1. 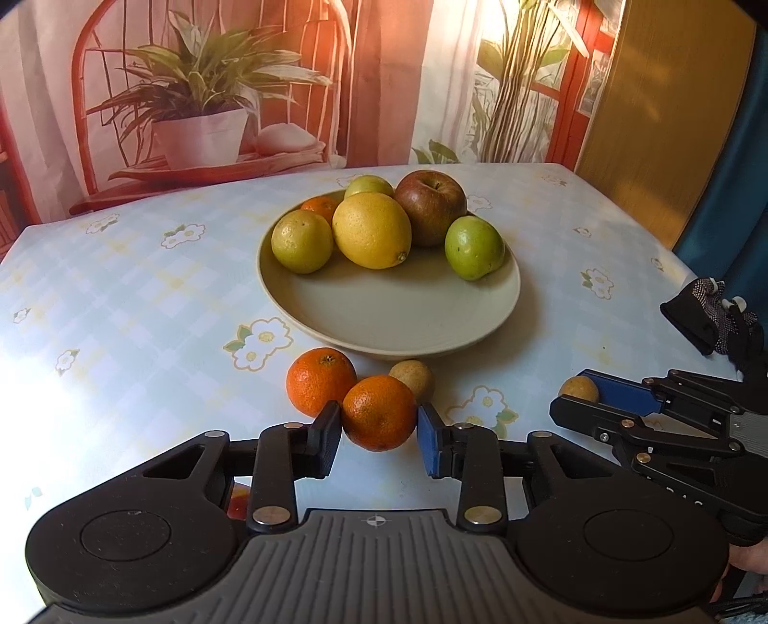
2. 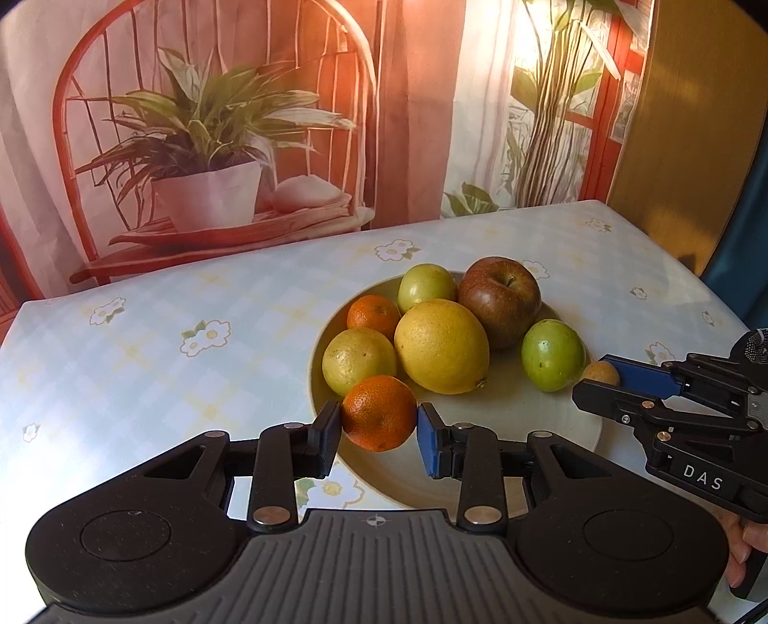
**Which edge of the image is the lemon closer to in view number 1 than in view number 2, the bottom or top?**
top

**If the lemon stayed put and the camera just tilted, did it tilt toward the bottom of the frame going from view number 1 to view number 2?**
no

